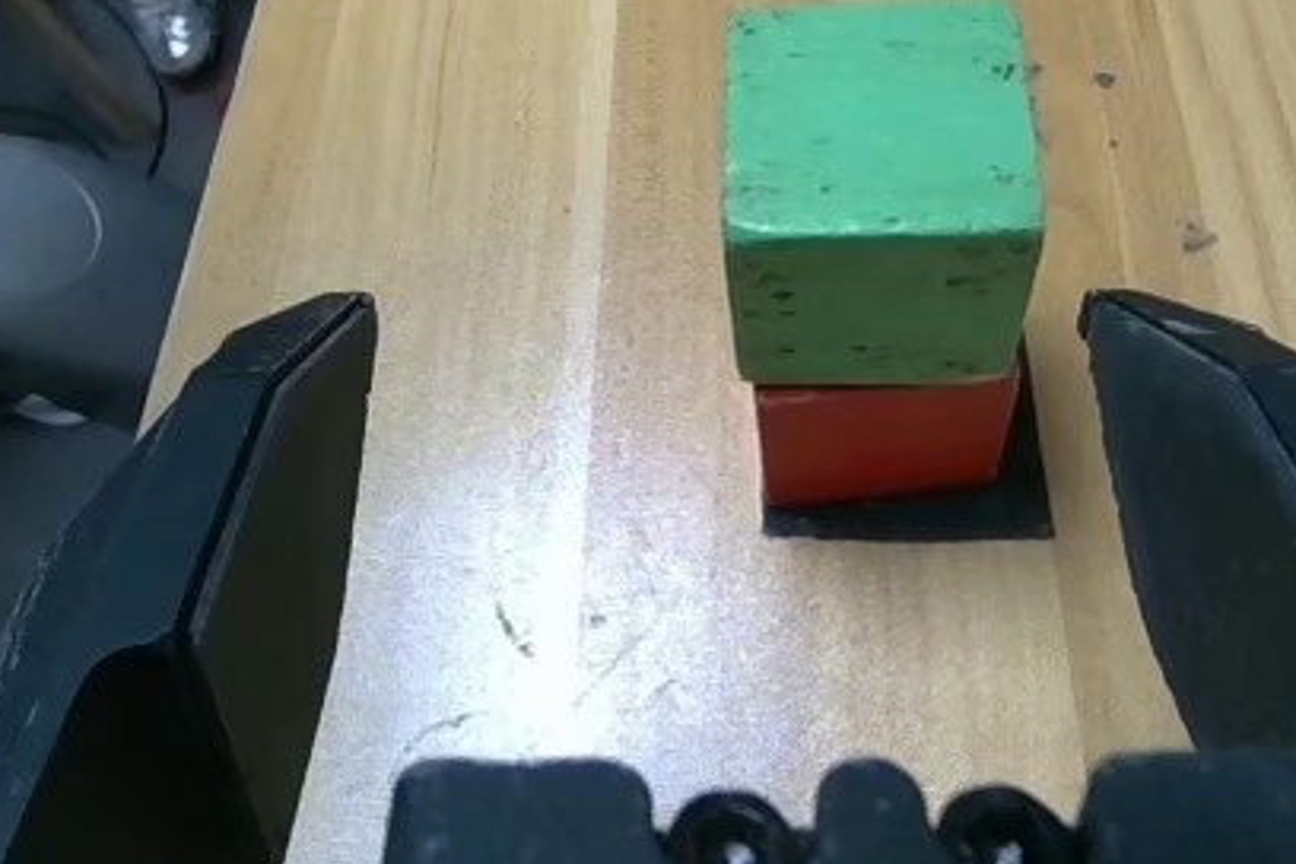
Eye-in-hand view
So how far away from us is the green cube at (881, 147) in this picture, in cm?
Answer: Roughly 15.6 centimeters from the viewpoint.
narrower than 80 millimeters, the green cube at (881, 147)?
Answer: Yep.
